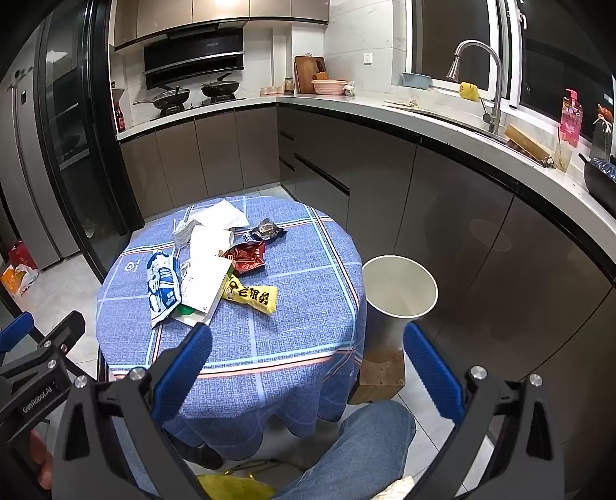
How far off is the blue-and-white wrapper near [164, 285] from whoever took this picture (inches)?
12.8 in.
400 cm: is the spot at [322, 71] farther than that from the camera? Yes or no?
No.
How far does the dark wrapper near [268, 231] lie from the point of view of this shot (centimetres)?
46.4 cm.
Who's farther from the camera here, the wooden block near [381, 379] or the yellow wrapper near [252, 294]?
The wooden block.
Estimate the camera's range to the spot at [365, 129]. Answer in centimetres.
79.5 cm.
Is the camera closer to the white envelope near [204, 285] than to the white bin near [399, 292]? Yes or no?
Yes.
